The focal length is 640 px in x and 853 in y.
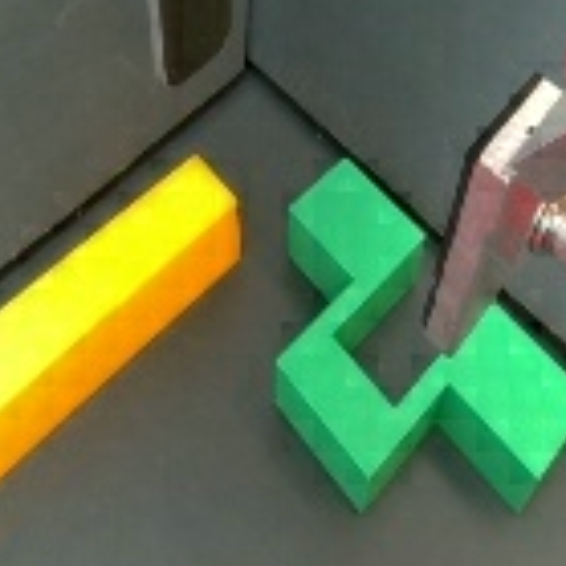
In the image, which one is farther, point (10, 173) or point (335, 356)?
point (10, 173)

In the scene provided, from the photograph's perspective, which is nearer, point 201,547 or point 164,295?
point 201,547

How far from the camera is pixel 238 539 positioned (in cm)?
29.2

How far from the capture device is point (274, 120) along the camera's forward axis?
422mm

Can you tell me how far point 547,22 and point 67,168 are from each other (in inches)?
10.27

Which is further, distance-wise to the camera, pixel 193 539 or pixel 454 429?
pixel 454 429

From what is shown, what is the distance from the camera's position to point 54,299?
0.306m

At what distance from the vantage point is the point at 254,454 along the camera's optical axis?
312mm

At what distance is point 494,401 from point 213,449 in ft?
0.440

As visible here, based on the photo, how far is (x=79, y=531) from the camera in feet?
0.956

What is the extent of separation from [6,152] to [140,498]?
0.165m

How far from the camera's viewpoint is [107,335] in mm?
312

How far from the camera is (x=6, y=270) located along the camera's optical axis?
0.359 meters

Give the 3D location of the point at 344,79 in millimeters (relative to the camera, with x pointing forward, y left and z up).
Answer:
(390, -37, 93)

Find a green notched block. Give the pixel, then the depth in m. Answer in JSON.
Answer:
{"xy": [352, 413], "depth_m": 0.290}

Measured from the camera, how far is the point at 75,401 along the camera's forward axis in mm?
318

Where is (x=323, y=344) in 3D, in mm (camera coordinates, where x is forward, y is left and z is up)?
(306, -19, -22)

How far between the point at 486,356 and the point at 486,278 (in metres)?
0.187
